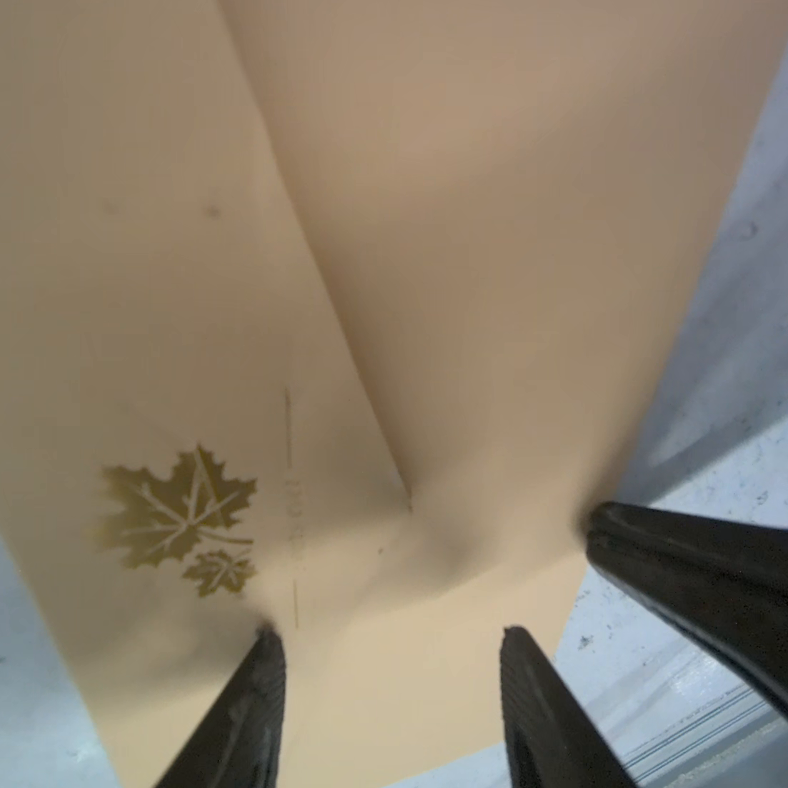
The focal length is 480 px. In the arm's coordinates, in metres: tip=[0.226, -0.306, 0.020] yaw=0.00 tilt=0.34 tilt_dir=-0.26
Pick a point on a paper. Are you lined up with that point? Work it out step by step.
Paper: at (509, 108)
Spot straight below the gripper: (357, 616)
Error right in the image ≈ 0.021 m
Error up in the image ≈ 0.088 m
Image right, in the arm's axes = (cos(yaw), sin(yaw)) = (cos(0.00), sin(0.00)) = (1.000, 0.000)
Image up, in the arm's axes = (-sin(yaw), cos(yaw)) = (0.000, 1.000)
Move = error right × image right + error up × image up = 0.021 × (1.000, 0.000) + 0.088 × (0.000, 1.000) = (0.021, 0.088) m
Target = tip + move = (0.226, -0.306) + (0.021, 0.088) = (0.247, -0.218) m
Distance to move = √(0.021² + 0.088²) = 0.090 m
Lined up (within 0.02 m)? 0.090 ≥ 0.02, so no
